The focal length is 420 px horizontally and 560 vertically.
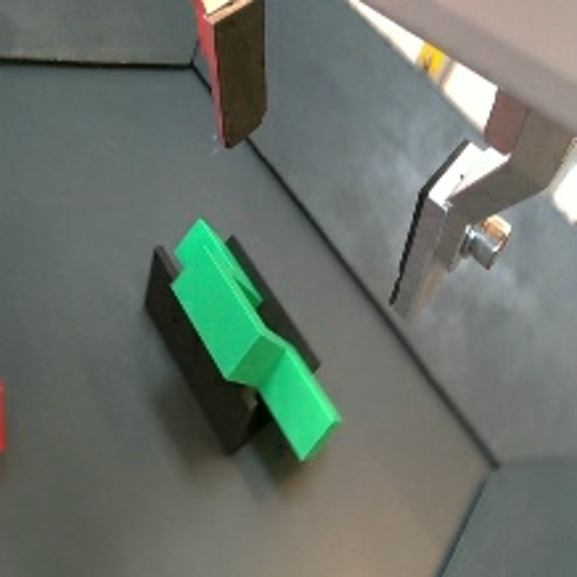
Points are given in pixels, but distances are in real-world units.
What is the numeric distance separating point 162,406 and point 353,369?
0.184 m

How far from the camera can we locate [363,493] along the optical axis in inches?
13.00

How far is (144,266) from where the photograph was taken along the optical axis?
36.3 centimetres

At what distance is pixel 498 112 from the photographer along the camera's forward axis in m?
0.087

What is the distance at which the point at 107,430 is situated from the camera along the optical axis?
27.4 cm

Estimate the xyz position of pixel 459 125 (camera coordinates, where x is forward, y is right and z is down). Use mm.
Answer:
(491, 205, -146)

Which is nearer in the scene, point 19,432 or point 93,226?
point 19,432

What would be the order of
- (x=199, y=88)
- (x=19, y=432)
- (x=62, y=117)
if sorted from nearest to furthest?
(x=19, y=432) < (x=62, y=117) < (x=199, y=88)

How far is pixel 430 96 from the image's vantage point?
50.7 centimetres

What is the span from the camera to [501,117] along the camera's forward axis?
87 mm

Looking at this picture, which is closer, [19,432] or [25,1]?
[19,432]

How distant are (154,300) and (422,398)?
270mm

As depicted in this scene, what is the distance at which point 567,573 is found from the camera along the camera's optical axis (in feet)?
0.966

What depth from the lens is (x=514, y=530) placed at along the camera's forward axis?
0.333m

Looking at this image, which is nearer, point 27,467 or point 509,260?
point 27,467

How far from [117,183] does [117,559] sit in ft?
0.871

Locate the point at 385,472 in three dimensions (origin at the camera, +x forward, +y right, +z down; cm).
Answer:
(35.0, 8.2, 11.7)

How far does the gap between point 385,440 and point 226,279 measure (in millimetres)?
198

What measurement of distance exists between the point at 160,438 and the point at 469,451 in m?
0.298

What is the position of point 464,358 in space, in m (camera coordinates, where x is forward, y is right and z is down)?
(0.435, 0.186, 0.056)

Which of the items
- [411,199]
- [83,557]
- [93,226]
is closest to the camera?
[83,557]

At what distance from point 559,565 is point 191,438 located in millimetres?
277

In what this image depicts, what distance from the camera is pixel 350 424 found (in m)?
0.362
